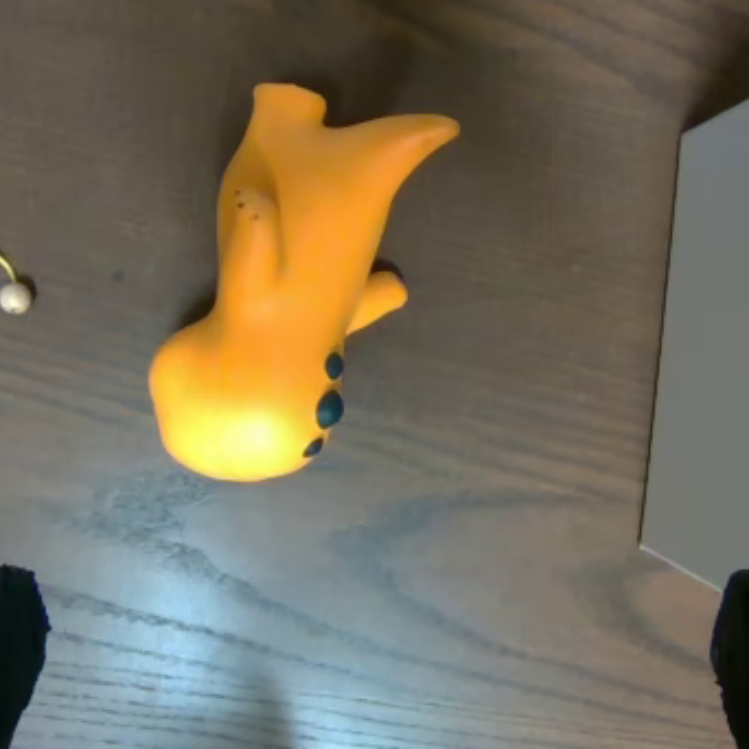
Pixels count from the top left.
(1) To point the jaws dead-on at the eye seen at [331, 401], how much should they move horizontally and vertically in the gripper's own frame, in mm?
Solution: You'd move 12 millimetres left and 49 millimetres down.
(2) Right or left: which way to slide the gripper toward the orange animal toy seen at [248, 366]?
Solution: Left.
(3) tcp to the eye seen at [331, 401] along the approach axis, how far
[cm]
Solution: I'd say 14 centimetres.
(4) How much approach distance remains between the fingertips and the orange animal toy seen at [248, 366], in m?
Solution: Roughly 0.14 metres ahead of the tips.
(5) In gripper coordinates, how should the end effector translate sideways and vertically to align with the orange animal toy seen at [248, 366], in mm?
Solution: Go 39 millimetres left and 34 millimetres down.
